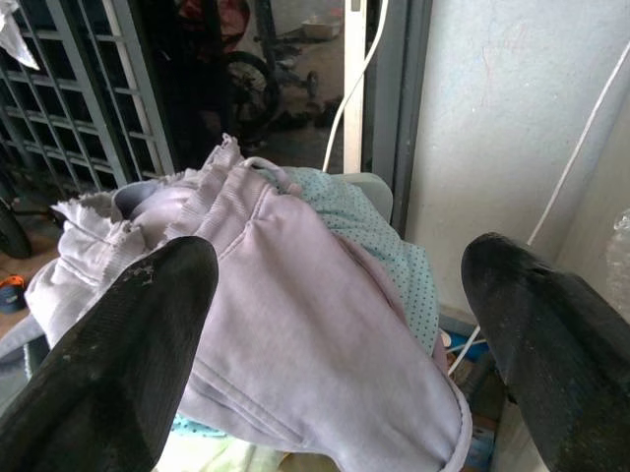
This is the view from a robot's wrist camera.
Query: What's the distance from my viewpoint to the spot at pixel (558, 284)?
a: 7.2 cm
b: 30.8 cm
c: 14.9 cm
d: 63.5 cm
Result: a
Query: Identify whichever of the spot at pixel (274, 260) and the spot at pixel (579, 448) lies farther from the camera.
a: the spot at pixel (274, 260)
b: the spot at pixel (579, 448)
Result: a
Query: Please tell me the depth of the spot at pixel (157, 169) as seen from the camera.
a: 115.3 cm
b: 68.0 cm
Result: a
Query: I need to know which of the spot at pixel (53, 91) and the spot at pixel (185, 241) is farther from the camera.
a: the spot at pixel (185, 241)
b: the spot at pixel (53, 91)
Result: b
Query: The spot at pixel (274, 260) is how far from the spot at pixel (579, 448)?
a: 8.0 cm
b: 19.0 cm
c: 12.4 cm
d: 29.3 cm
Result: b
